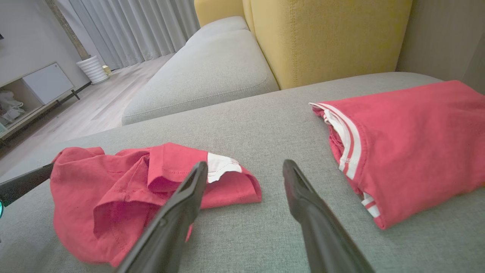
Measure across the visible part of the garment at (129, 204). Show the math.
Physical size ≈ 20.9 cm
Endpoints: (54, 208), (261, 199)
Apparent size = √((261 - 54)² + (208 - 199)²) = 207 px
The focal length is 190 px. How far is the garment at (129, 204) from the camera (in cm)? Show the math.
Depth = focal length · physical size / apparent size = 190 · 20.9 / 207 = 19.2 cm
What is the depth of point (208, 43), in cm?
111.6
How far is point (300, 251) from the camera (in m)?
0.16
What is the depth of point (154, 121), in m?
0.44
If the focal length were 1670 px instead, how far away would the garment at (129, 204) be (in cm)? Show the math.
Depth = focal length · physical size / apparent size = 1670 · 20.9 / 207 = 168.6 cm
